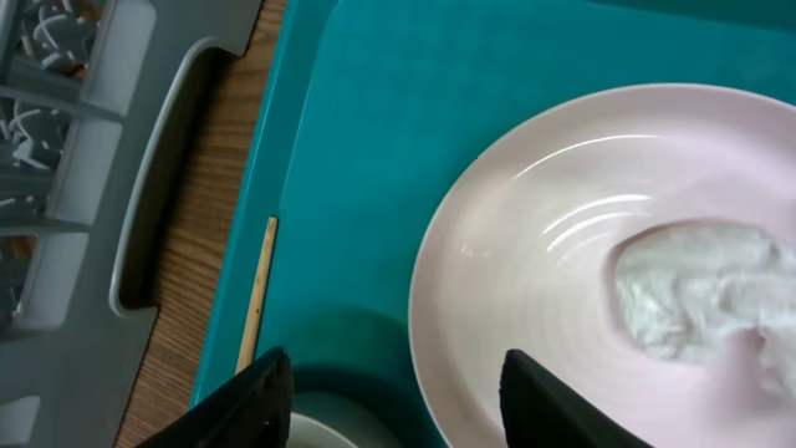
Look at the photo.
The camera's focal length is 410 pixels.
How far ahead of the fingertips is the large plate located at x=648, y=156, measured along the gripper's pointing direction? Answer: About 8.4 centimeters, forward only.
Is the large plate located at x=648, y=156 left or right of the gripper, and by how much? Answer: 10.0 centimeters right or so.
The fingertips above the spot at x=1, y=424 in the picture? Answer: Yes.
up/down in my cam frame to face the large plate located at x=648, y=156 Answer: Needs to go up.
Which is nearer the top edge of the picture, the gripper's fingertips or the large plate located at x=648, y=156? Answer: The large plate located at x=648, y=156 is nearer the top of the picture than the gripper's fingertips.
